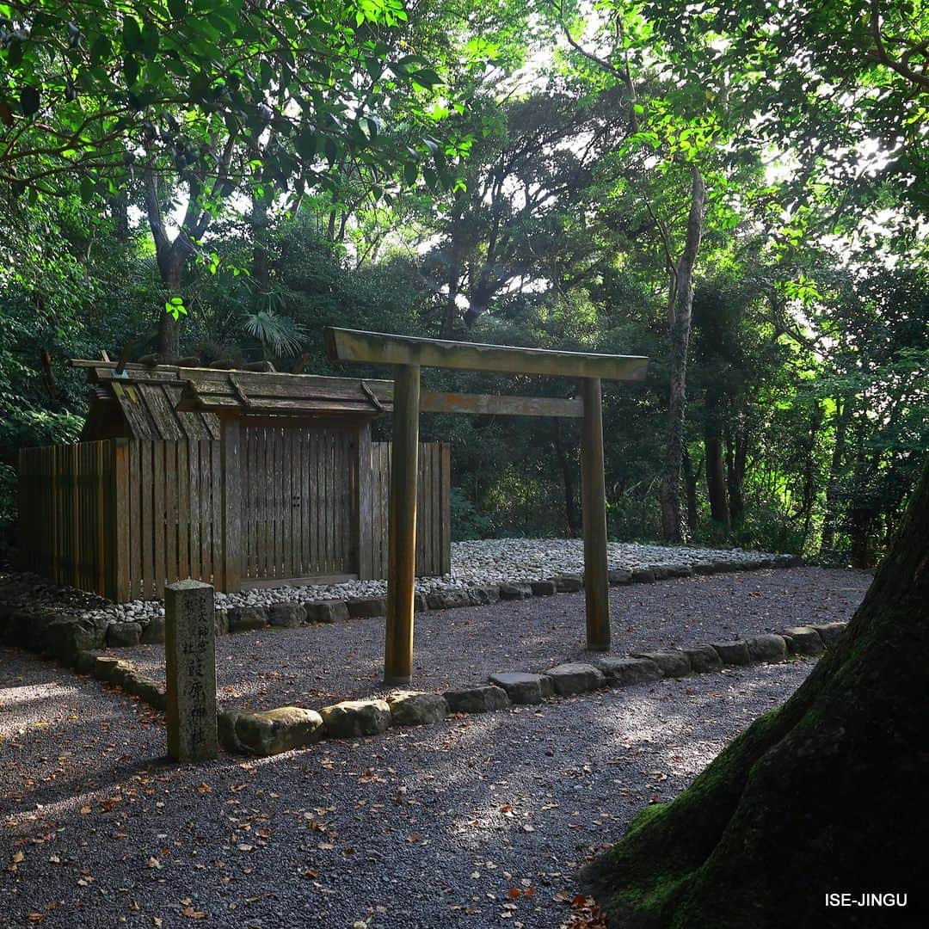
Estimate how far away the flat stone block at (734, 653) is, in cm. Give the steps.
Endpoints: (712, 647), (748, 647)
True size ≈ 30.4 cm
Size in pixels = 748 - 712 = 36 px
Focal length ≈ 790 px
Distance = focal length × true size / size in pixels = 790 × 30.4 / 36 = 667.1 cm
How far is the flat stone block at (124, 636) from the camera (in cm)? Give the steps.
Endpoints: (106, 635), (141, 635)
True size ≈ 34.2 cm
Size in pixels = 141 - 106 = 35 px
Distance = focal length × true size / size in pixels = 790 × 34.2 / 35 = 771.9 cm
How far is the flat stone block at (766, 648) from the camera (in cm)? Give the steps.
Endpoints: (748, 647), (787, 647)
True size ≈ 33.8 cm
Size in pixels = 787 - 748 = 39 px
Distance = focal length × true size / size in pixels = 790 × 33.8 / 39 = 684.7 cm
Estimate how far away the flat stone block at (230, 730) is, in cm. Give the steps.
Endpoints: (227, 710), (234, 754)
True size ≈ 26.4 cm
Size in pixels = √((234 - 227)² + (754 - 710)²) = 45 px
Distance = focal length × true size / size in pixels = 790 × 26.4 / 45 = 463.5 cm
